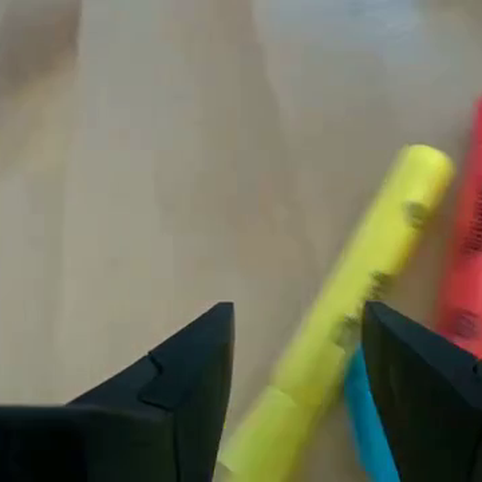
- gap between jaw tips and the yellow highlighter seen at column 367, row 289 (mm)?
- The yellow highlighter seen at column 367, row 289 is 30 mm away.
